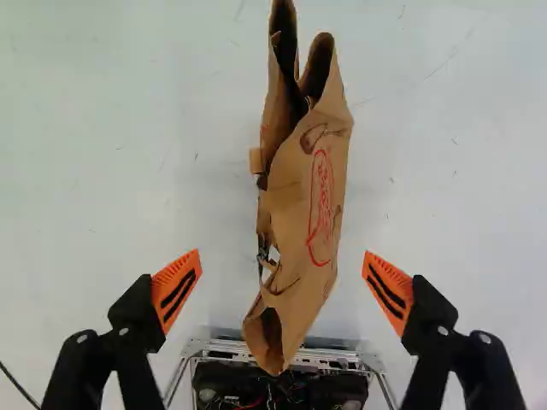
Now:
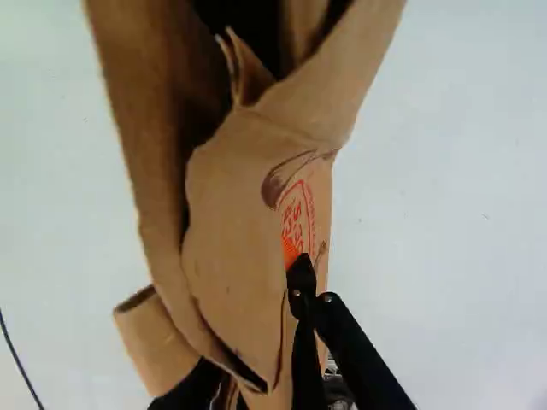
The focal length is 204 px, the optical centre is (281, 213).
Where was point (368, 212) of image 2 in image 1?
[405, 168]
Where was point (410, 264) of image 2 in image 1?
[451, 239]
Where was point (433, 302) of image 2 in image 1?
[471, 286]
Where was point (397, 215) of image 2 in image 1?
[444, 174]
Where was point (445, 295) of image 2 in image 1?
[487, 278]
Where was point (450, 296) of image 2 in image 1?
[493, 279]
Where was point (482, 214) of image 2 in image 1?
out of view
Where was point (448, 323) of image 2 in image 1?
[484, 308]
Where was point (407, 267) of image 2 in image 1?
[446, 244]
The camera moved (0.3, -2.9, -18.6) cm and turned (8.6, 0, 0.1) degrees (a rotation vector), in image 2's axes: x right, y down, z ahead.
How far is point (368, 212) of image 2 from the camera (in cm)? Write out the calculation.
Same point in image 1: (405, 168)
Lens distortion: small
Corrected for the turn = (405, 168) rotated by (-8.6, 0, -0.1) degrees = (402, 199)
Disparity in x = 402 - 368 = 34 px
Pixels from centre = 402 - 281 = 121 px
Depth = (focal length × move right - pixels from centre × move ahead) / disparity = (204 × 0.3 - 121 × (-18.6)) / 34 = (61.2 - (-2250.6)) / 34 = 2311.8 / 34 = 68.0 cm
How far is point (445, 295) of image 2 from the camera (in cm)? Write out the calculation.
Same point in image 1: (487, 278)
Lens distortion: too large to triangulate
Depth ≈ 72.3 cm
